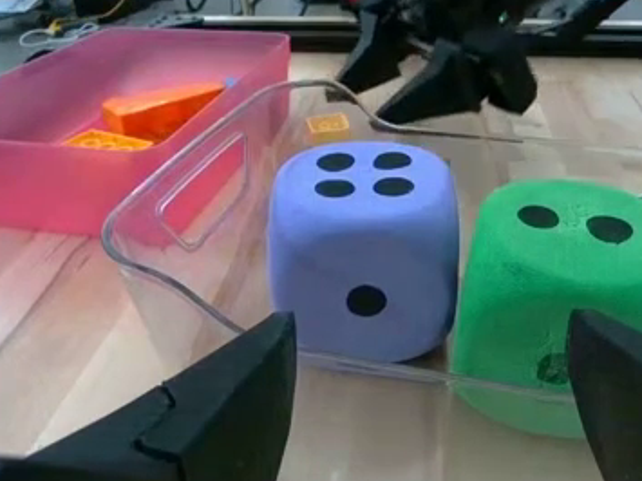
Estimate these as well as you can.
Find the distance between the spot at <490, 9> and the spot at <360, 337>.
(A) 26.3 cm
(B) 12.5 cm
A
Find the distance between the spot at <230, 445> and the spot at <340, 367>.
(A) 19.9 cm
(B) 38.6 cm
A
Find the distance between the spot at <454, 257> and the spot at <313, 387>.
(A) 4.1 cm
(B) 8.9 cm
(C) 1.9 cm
B
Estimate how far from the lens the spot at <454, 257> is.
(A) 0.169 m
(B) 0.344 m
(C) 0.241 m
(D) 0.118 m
C
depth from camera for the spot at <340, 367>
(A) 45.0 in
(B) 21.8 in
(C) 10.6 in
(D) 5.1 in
C
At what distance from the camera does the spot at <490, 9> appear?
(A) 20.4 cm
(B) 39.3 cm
B
